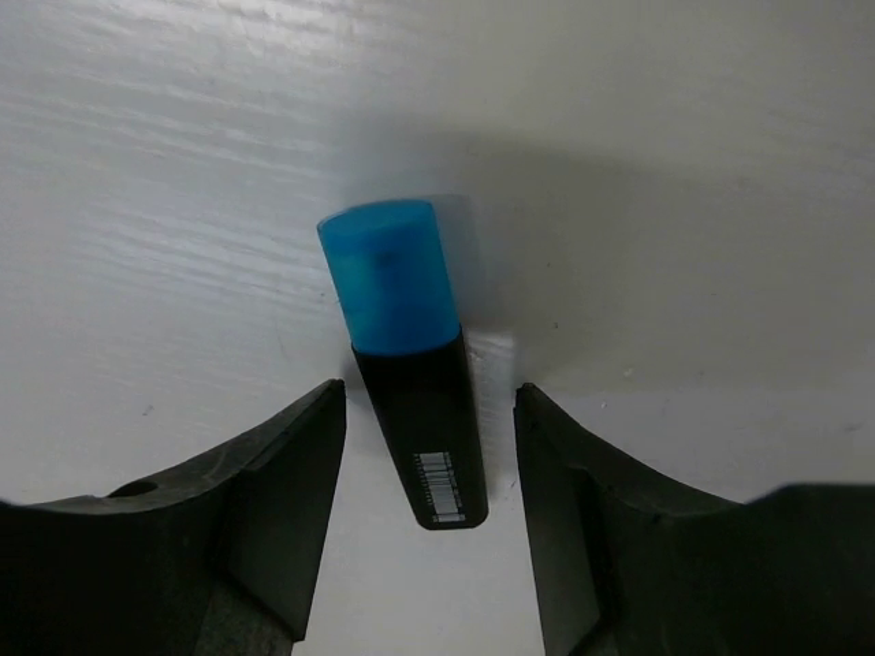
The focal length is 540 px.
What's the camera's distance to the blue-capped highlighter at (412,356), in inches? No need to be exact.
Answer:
roughly 5 inches
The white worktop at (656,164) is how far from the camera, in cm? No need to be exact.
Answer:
roughly 11 centimeters
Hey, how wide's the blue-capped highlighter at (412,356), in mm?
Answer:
roughly 26 millimeters
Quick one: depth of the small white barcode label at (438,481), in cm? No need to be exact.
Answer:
roughly 15 centimeters
